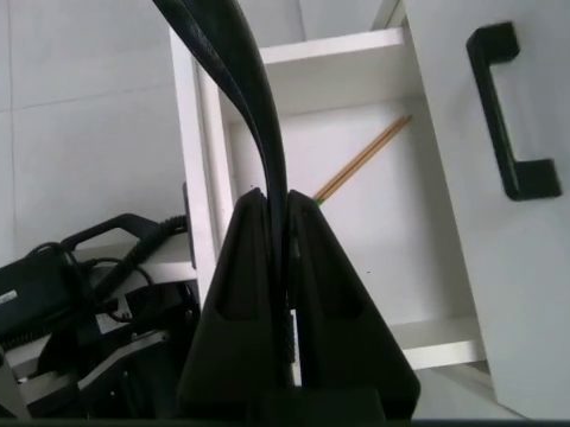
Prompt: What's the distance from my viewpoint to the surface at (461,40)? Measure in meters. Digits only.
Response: 0.271

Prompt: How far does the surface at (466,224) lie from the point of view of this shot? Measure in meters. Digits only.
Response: 0.303

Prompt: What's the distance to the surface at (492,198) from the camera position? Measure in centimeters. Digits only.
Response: 26.5

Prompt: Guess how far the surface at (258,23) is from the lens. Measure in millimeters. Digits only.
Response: 898

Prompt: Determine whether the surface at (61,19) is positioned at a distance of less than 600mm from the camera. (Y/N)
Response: N

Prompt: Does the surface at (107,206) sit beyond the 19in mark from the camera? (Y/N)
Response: Y

